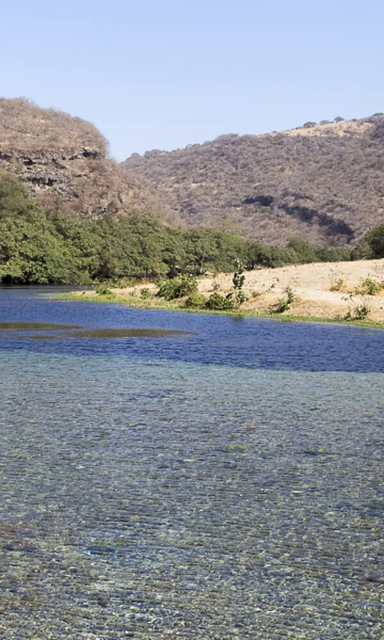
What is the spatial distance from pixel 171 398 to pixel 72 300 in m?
38.7

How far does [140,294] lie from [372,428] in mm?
46218

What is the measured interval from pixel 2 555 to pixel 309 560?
357 centimetres

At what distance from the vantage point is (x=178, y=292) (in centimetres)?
5503

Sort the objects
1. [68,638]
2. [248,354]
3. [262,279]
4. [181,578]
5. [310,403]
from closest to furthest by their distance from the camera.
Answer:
[68,638], [181,578], [310,403], [248,354], [262,279]

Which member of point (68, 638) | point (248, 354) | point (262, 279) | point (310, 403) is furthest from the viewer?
point (262, 279)

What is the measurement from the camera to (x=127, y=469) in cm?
1208

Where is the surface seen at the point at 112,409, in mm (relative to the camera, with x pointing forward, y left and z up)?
(16531, 1794, -2010)

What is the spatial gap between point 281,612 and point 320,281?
49.7 meters

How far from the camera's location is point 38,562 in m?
8.34

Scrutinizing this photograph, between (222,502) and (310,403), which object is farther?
(310,403)

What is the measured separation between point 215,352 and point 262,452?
1382 cm

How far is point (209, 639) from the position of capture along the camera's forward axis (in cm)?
683

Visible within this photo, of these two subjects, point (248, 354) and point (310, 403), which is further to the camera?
point (248, 354)

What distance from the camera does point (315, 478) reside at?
11.8 metres

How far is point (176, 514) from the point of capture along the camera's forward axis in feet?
32.9

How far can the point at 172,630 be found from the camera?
6988 millimetres

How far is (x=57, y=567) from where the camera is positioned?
823 centimetres

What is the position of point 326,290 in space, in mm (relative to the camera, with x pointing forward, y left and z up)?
(51688, -9436, 2094)

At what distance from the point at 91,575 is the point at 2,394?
10366 mm

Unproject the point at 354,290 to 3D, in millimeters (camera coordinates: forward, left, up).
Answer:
(49562, -10949, 1965)

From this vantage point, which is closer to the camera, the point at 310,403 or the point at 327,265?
the point at 310,403

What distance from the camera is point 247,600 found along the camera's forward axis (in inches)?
300
